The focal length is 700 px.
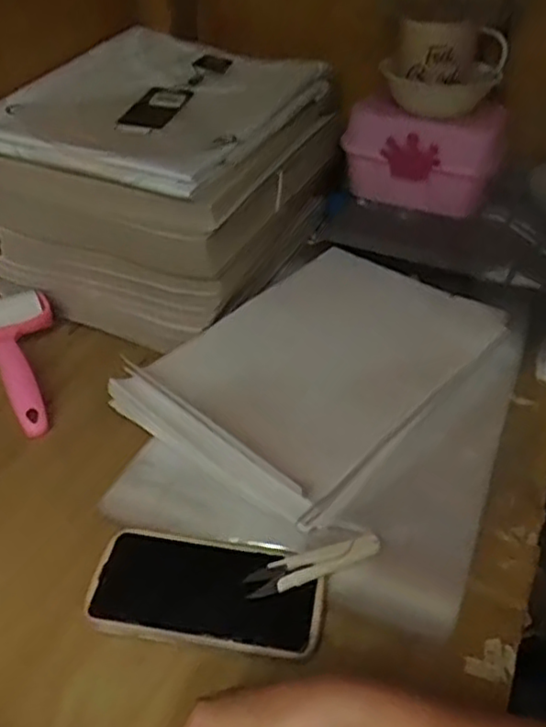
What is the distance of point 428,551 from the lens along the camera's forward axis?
533 millimetres

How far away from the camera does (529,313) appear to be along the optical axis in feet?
2.235

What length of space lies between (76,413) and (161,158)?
0.246m

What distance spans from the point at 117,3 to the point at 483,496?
0.768 metres

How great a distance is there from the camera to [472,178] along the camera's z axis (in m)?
0.753

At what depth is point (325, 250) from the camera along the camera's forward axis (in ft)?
2.742

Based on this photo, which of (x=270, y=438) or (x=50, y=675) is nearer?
(x=50, y=675)

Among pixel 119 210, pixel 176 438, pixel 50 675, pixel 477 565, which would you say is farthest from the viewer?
pixel 119 210

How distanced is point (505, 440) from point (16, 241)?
0.524 meters

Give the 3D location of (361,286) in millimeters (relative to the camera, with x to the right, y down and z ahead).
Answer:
(97, -85, 770)

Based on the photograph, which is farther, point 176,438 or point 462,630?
point 176,438

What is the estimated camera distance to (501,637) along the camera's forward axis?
1.582 feet

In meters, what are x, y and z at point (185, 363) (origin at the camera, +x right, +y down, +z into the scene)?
(-0.083, 0.000, 0.662)

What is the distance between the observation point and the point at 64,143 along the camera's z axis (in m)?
0.675

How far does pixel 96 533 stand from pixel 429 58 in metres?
0.579

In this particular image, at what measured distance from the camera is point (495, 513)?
1.883ft

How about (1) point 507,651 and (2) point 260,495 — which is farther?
(2) point 260,495

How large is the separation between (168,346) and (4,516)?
0.243 metres

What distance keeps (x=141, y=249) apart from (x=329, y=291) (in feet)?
0.697

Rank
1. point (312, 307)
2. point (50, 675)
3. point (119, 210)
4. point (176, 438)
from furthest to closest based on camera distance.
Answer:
point (312, 307)
point (119, 210)
point (176, 438)
point (50, 675)

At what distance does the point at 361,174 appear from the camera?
2.759ft

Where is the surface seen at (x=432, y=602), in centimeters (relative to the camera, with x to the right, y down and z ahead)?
(11.3, 17.0, 49.9)

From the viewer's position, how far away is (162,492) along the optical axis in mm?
563
